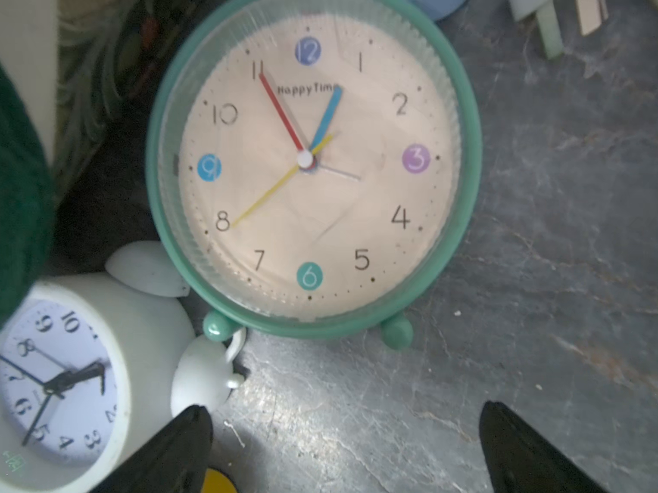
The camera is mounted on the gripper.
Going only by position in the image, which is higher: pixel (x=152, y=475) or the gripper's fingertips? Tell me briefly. The gripper's fingertips are higher in the image.
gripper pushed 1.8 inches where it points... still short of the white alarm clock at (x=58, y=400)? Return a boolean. false
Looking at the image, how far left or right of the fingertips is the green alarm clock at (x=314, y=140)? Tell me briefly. 0.5 inches left, roughly.
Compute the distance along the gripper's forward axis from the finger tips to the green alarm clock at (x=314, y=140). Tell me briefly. 2.2 inches along the approach axis.
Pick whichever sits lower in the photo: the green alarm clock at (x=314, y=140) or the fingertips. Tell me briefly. In the photo, the fingertips appear lower than the green alarm clock at (x=314, y=140).
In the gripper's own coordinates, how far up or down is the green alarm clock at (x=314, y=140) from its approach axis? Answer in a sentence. Jog 2.9 inches up.
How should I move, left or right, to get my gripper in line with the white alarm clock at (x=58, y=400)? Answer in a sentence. I'm going with left.
